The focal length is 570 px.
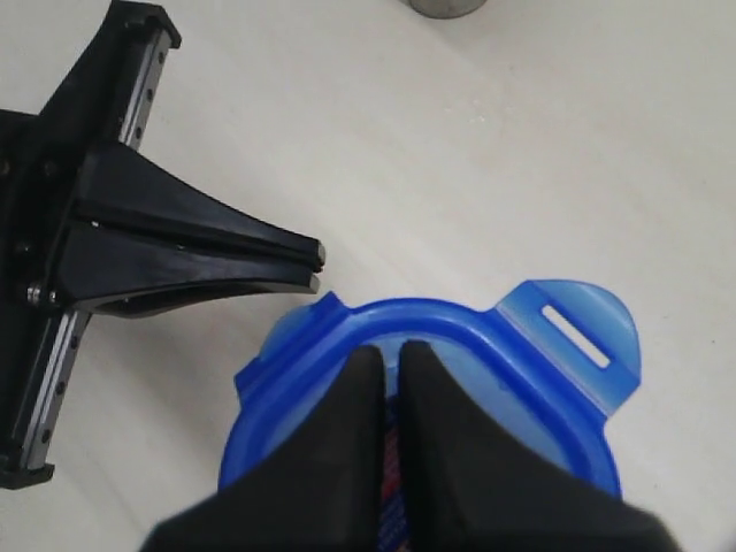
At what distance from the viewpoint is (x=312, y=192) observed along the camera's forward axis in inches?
14.22

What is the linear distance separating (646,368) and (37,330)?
27.4cm

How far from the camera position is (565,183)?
1.098 ft

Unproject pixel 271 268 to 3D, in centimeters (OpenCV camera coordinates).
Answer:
(-2.9, 0.5, 17.4)

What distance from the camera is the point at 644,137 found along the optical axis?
336mm

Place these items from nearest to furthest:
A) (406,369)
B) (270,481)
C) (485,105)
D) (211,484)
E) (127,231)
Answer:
(270,481) → (406,369) → (127,231) → (211,484) → (485,105)

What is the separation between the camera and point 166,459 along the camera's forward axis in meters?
0.320

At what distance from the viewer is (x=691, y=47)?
0.351 meters

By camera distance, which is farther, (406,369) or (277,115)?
(277,115)

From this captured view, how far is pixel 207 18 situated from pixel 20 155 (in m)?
0.290

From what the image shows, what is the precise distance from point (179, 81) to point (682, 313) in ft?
1.161

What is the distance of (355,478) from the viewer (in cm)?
6.7

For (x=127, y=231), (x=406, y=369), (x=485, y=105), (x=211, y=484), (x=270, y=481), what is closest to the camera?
(x=270, y=481)

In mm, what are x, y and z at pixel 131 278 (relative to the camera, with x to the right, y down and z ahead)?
(-68, 7, 166)

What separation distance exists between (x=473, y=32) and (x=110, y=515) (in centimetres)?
36.6

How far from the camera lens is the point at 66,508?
31.9 centimetres

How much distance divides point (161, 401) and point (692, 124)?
349 mm

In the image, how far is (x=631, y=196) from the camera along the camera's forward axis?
32.6 centimetres

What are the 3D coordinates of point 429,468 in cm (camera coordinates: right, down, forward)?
(0.8, 2.7, 7.1)

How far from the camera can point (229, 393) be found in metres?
0.326

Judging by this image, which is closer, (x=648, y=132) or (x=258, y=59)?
(x=648, y=132)

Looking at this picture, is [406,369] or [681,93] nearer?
[406,369]

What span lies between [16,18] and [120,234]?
15.54 inches
